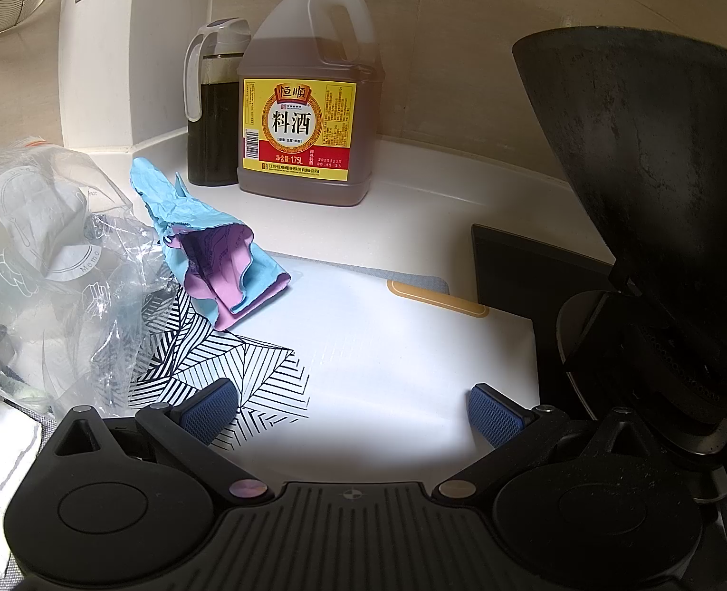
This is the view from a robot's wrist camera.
<question>At which pixel can you see the dark oil jug, and how far away, in m? Answer "N/A" if you can't see it.</question>
<answer>(212, 108), 0.308 meters</answer>
<question>What's the depth to the cooking wine jug? Reply in plain English. Answer "N/A" if you can't see it.</question>
<answer>Depth: 0.280 meters.</answer>
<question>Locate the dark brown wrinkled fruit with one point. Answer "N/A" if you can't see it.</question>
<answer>N/A</answer>
<question>Quick one: depth of the spot at (405, 135)? Reply in plain English.</question>
<answer>Somewhere near 0.382 meters.</answer>
<question>For this image, determine the depth of the spot at (318, 82). Reply in plain English.</question>
<answer>I'd say 0.265 meters.</answer>
<question>Point to a white patterned sheet. Answer "N/A" if you can't see it.</question>
<answer>(372, 345)</answer>
<question>Checking: how far is the crumpled blue-and-pink wrapper from my camera right now? Reply in plain English. Answer "N/A" if you can't see it.</question>
<answer>Roughly 0.136 meters from the viewpoint.</answer>
